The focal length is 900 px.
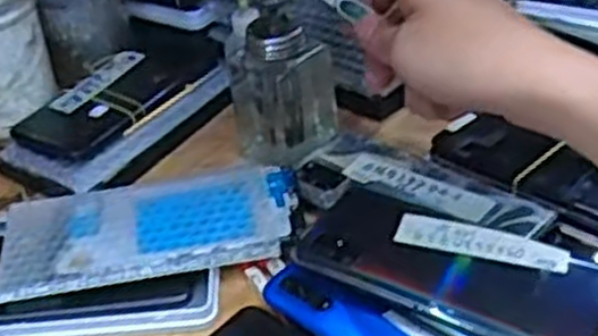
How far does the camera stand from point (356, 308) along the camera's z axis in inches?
18.65

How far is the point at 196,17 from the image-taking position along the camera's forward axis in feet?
2.350

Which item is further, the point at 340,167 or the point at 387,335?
the point at 340,167

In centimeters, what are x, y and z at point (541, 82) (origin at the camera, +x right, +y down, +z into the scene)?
(11.0, -3.9, 41.6)

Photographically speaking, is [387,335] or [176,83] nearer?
[387,335]

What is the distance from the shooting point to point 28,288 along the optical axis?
1.675 feet

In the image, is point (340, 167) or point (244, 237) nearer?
point (244, 237)

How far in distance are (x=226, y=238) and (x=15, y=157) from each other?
7.42 inches

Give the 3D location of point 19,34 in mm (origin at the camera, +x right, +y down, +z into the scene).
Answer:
(-194, -93, 615)

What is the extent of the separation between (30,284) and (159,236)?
80mm

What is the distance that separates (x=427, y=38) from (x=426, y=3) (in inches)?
0.75

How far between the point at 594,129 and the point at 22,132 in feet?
1.286

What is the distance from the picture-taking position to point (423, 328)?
0.458 metres

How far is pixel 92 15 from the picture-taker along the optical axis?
2.242 ft

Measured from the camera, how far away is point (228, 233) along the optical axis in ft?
1.729

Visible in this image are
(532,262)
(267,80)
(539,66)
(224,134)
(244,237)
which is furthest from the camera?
(224,134)

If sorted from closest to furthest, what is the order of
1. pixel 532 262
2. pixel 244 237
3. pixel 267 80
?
pixel 532 262
pixel 244 237
pixel 267 80

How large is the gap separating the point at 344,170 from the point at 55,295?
196 millimetres

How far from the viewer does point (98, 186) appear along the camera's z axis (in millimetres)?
594

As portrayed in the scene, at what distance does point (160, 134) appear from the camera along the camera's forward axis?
62.7cm

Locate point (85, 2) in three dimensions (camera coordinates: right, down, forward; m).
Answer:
(-0.164, -0.127, 0.682)

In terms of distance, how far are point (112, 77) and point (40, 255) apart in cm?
18.1

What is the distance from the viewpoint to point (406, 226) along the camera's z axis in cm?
49.2
